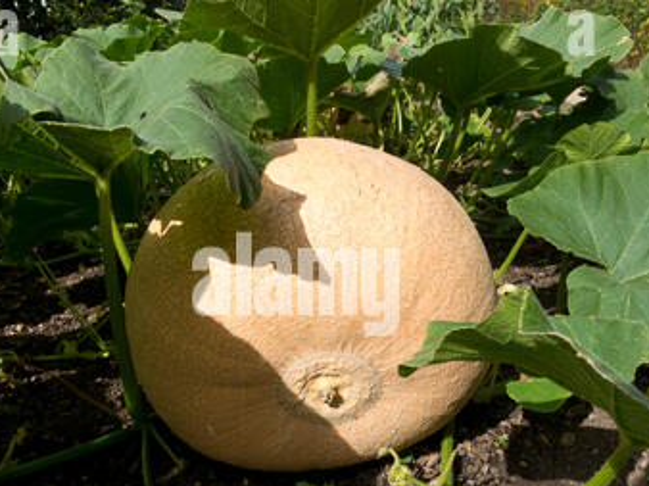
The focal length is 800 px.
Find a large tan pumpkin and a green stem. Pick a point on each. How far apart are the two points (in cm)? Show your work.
Large tan pumpkin: at (304, 350), depth ~ 81.0 cm
Green stem: at (116, 300), depth ~ 83.2 cm
Difference across the image ~ 20.3 cm
Depth difference = 83.2 - 81.0 = 2.2 cm
Total distance = sqrt(difference across the image**2 + depth difference**2) = sqrt(20.3**2 + 2.2**2) = 20.4 cm
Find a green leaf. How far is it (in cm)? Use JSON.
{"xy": [158, 108], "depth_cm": 74.0}
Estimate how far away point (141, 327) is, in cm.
84.4
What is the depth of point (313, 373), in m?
0.823
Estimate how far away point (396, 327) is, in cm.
81.8
